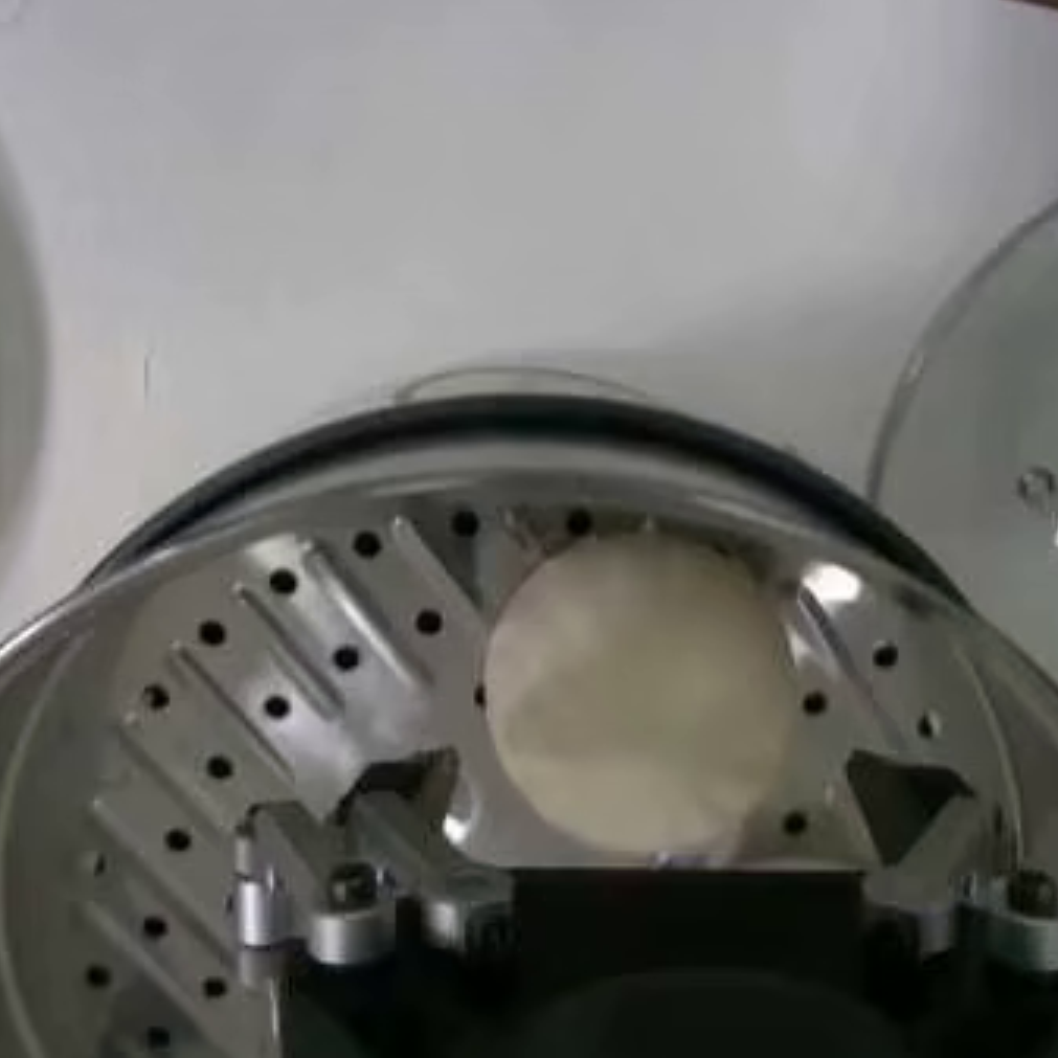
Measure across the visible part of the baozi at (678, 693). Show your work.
Actual span ~ 7.3 cm
Opposite edges: (485, 693), (798, 693)
Apparent span = 798 - 485 = 313 px
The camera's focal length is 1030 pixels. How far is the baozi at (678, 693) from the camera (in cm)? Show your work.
Distance from the camera = focal length * actual span / apparent span = 1030 * 7.3 / 313 = 24.0 cm
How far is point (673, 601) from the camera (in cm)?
23.3
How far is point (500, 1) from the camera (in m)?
0.360
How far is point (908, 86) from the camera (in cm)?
38.5
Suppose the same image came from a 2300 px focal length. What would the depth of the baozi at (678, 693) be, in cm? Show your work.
Distance from the camera = focal length * actual span / apparent span = 2300 * 7.3 / 313 = 53.6 cm
